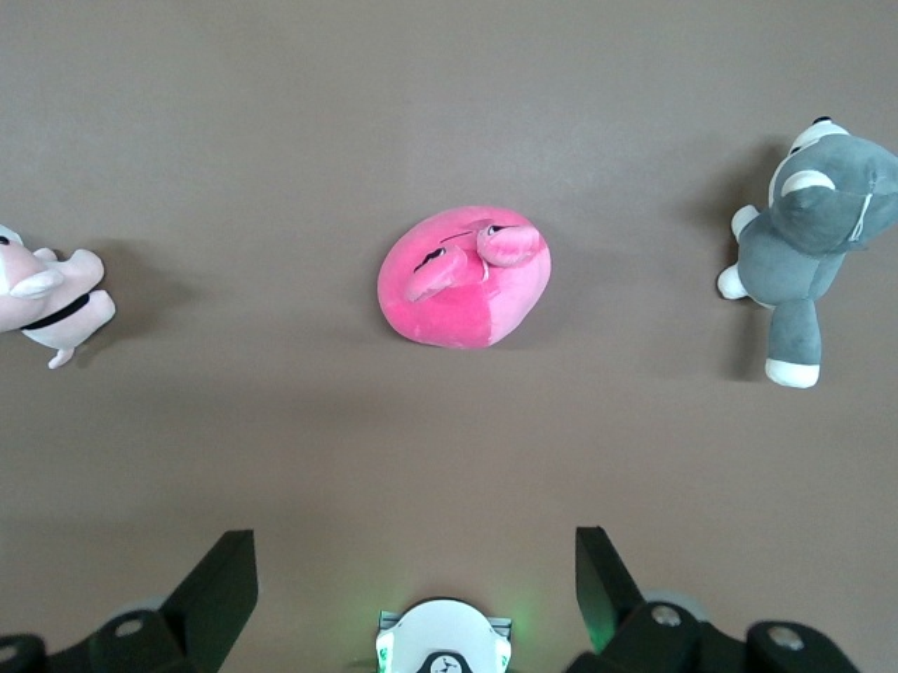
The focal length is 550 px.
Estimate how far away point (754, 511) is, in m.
0.728
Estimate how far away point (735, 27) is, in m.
0.611
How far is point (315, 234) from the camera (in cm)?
65.5
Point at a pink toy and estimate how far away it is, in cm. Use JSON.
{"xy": [463, 279], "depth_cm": 50.6}
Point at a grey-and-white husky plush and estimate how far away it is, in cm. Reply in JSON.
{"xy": [807, 239], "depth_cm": 54.3}
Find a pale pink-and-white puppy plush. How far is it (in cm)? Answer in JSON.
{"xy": [42, 295], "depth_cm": 54.7}
